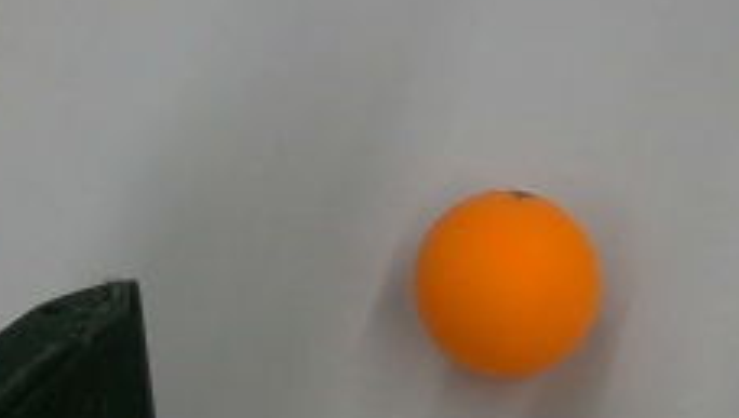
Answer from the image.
Tell me the distance from the viewpoint to the surface at [523, 286].
Options: 32 mm | 15 mm | 139 mm | 67 mm
Answer: 139 mm
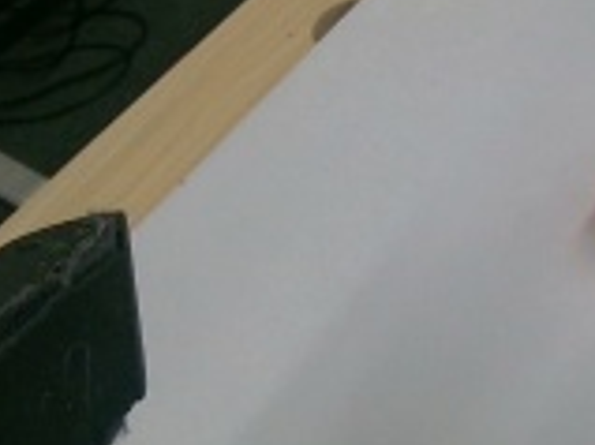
Tell me the distance from the viewpoint to the surface at [308, 192].
Options: 697 mm | 407 mm | 138 mm | 237 mm
Answer: 407 mm
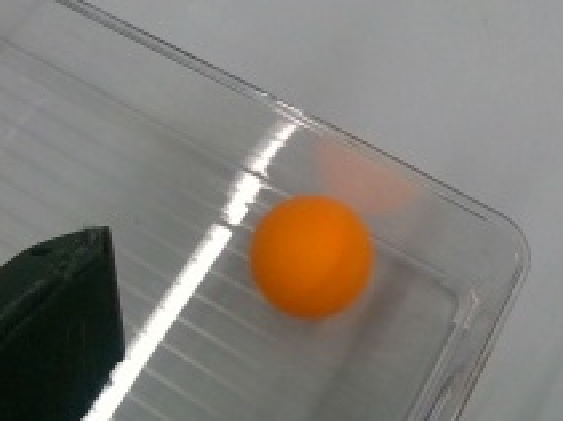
Tell me the distance from the viewpoint to the surface at [409, 41].
Options: 244 mm | 387 mm
Answer: 244 mm
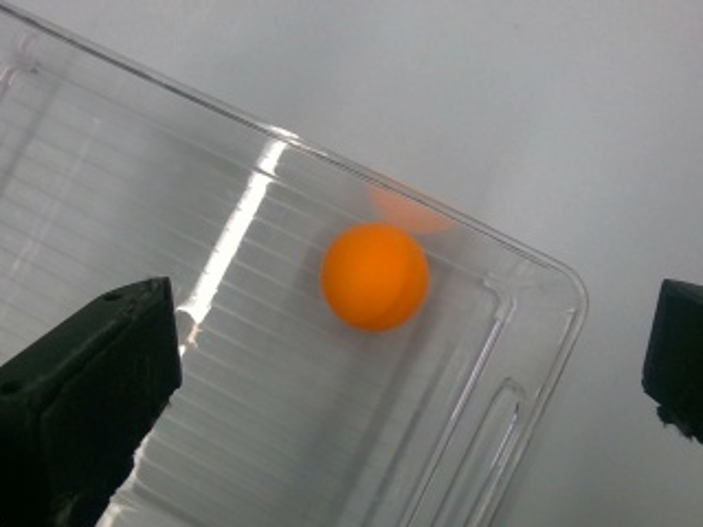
Tell me the distance from the viewpoint to the surface at [306, 128].
Options: 219 mm | 529 mm | 340 mm | 822 mm
Answer: 219 mm
